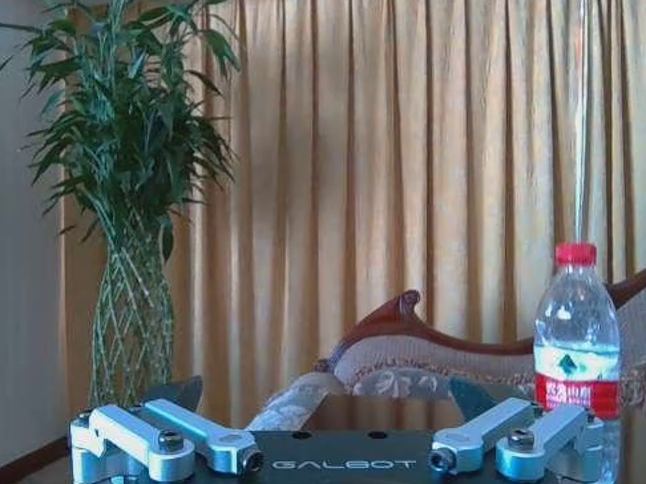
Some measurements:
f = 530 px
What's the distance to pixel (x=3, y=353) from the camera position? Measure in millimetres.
2246 mm or so.
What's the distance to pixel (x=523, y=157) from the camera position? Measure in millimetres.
2320 mm or so.
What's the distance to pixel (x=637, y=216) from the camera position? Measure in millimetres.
2265 mm or so.
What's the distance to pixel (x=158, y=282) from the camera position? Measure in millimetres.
1934 mm or so.
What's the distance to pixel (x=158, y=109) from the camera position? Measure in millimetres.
1730 mm or so.
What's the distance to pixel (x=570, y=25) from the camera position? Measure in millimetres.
2306 mm or so.
